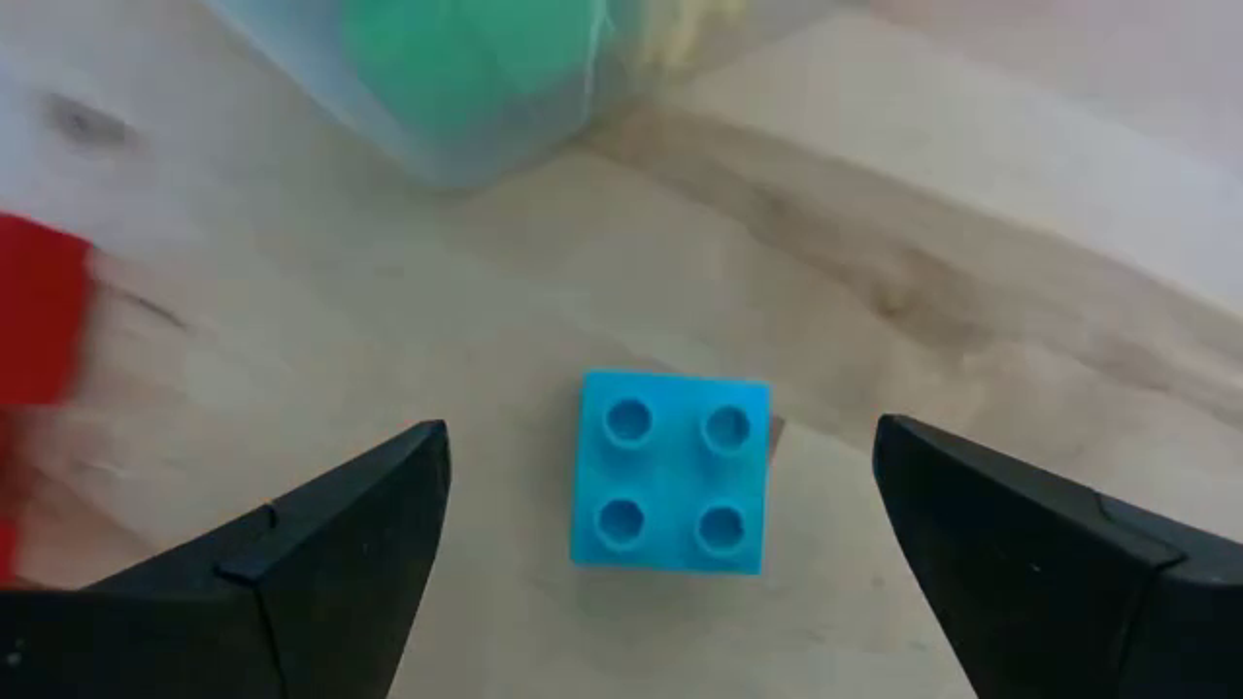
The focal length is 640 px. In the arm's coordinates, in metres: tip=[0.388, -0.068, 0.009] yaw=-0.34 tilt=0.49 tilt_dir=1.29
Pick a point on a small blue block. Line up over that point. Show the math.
Small blue block: pixel (671, 472)
Where the gripper would land: (679, 457)
Offset right in the picture ~ -0.002 m
Offset up in the picture ~ -0.002 m
Picture right, in the arm's axes = (cos(yaw), sin(yaw)) = (cos(-0.34), sin(-0.34)) = (0.943, -0.333)
Picture up, in the arm's axes = (-sin(yaw), cos(yaw)) = (0.333, 0.943)
Move = offset right * picture right + offset up * picture up = -0.002 * (0.943, -0.333) + (-0.002) * (0.333, 0.943) = (-0.003, -0.001) m
Goal = tip + move = (0.388, -0.068) + (-0.003, -0.001) = (0.385, -0.069) m
Length of the move = sqrt((-0.003)**2 + (-0.001)**2) = 0.003 m
Already lined up (within 0.02 m)? 0.003 < 0.02, so yes
